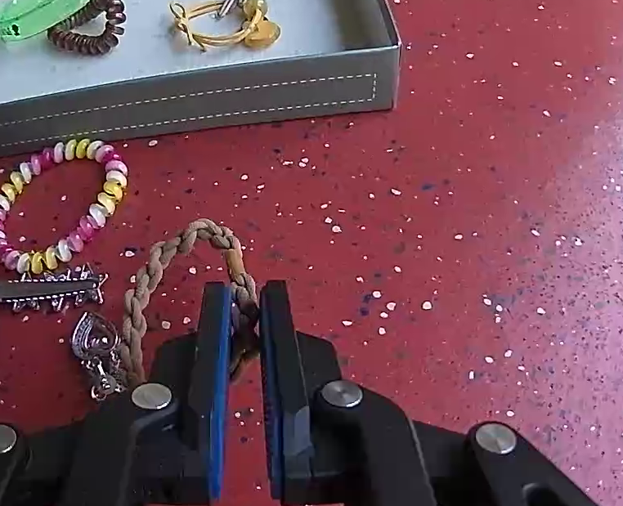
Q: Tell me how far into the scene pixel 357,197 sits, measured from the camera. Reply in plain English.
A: About 201mm.
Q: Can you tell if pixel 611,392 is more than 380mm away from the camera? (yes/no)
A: No.
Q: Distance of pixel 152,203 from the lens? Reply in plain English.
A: The camera is 203mm from pixel 152,203.
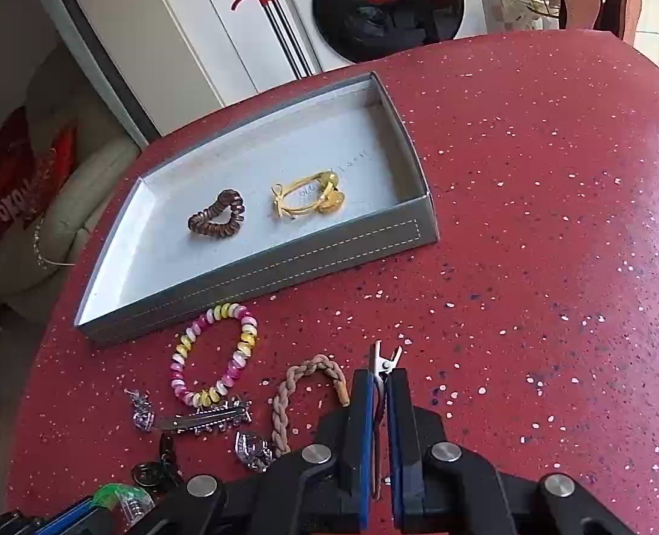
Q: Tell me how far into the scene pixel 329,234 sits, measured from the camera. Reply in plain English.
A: About 201mm.
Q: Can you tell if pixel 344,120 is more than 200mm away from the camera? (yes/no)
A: Yes.
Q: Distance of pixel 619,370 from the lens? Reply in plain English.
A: The camera is 126mm from pixel 619,370.
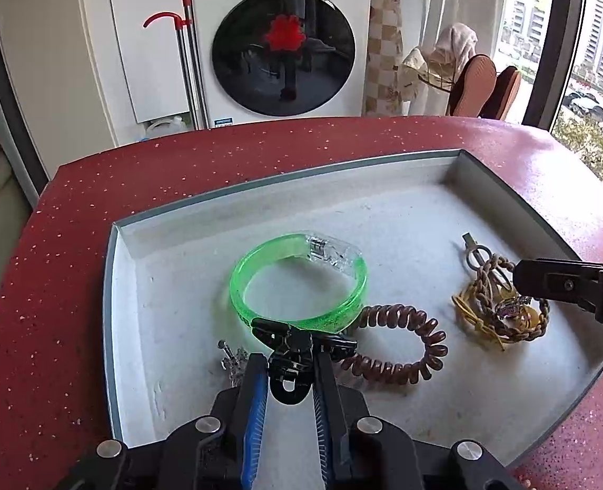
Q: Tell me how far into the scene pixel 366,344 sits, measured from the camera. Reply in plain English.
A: About 165mm.
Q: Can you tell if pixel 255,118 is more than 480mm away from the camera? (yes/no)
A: Yes.
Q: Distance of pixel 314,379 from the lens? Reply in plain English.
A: The camera is 101mm from pixel 314,379.
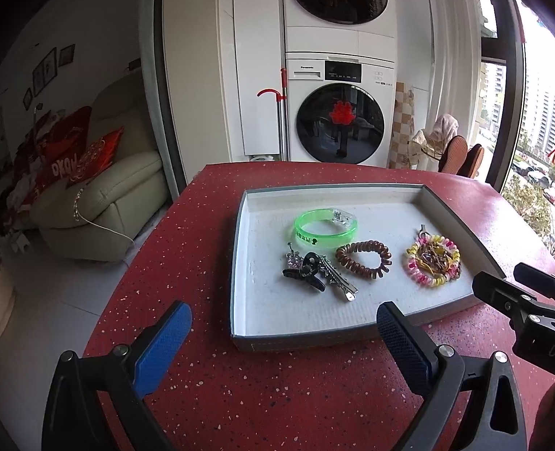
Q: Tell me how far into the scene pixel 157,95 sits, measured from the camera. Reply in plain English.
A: About 806mm.
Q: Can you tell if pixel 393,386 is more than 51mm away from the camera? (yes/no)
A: Yes.
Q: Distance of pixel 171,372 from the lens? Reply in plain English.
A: The camera is 146mm from pixel 171,372.
